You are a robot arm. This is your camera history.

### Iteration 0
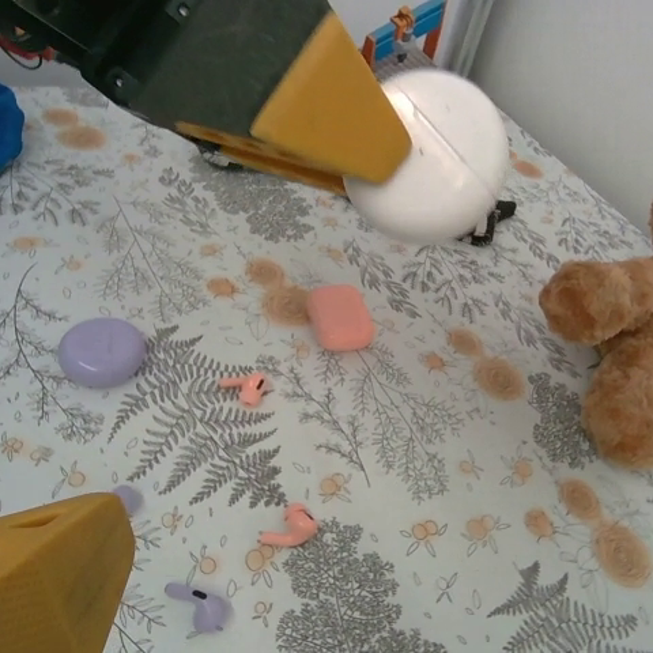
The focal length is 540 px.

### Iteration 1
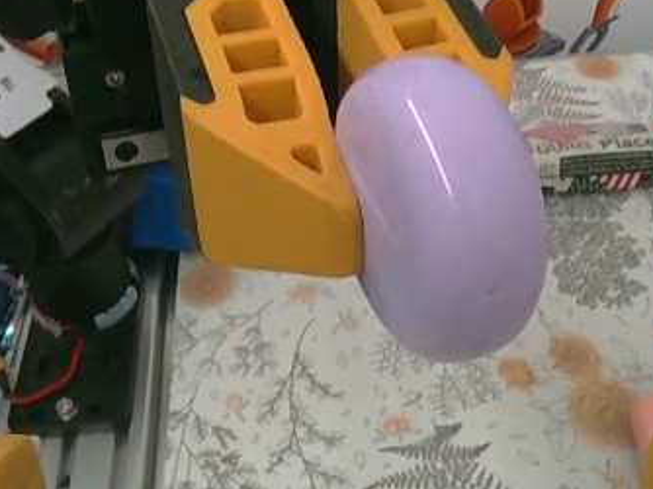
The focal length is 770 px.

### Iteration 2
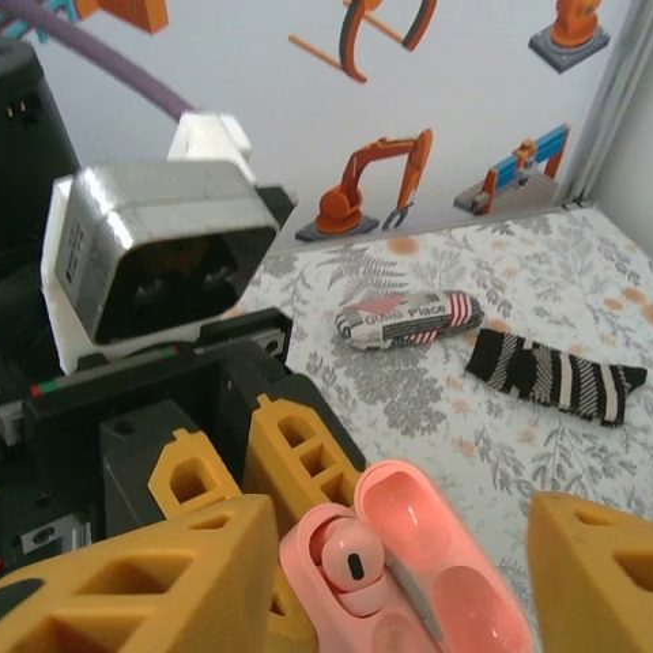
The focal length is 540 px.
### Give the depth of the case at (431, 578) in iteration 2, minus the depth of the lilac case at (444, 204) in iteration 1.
2.3 cm

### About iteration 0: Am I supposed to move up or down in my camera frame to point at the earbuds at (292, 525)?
down

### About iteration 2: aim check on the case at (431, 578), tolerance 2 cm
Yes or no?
no

